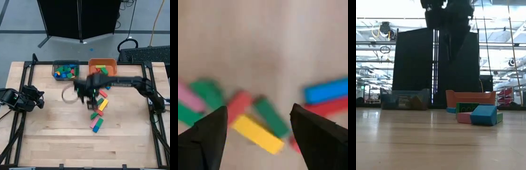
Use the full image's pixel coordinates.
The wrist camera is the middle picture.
Looking through the camera, the red bar @ (239, 106) is about 24.3 centimeters away.
The yellow bar @ (256, 134) is approximately 2.9 centimeters in width.
